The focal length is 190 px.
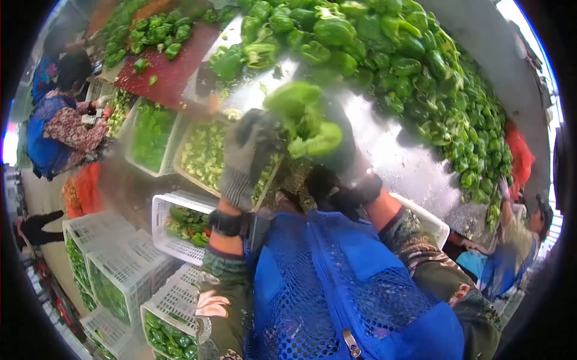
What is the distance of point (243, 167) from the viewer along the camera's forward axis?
234mm

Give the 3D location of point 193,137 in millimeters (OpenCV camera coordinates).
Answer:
(-499, -166, 891)

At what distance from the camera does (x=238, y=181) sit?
24.2cm

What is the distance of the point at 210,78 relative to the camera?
1.916 feet

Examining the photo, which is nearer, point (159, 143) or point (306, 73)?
point (306, 73)

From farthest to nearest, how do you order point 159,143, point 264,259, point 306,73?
point 159,143 > point 306,73 > point 264,259

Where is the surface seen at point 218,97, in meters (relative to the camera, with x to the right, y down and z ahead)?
(-0.245, -0.254, 0.596)

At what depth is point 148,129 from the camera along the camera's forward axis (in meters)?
0.809

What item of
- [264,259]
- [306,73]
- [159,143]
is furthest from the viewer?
[159,143]

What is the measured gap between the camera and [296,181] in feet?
3.780

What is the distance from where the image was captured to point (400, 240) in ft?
0.805

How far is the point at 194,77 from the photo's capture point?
1.996 ft

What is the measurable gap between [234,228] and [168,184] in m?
1.173

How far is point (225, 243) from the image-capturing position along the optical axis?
258mm

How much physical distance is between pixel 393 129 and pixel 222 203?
68.9cm

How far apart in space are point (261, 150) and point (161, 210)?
1096 millimetres

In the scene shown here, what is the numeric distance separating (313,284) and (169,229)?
3.697 ft

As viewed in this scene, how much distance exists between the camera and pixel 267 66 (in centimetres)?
60.8

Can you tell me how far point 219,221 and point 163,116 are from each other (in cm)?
90.5

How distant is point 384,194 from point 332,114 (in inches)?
6.04

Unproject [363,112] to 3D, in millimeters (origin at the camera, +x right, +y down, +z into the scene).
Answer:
(289, -212, 638)

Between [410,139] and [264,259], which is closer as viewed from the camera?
[264,259]

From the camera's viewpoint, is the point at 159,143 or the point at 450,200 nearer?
the point at 450,200
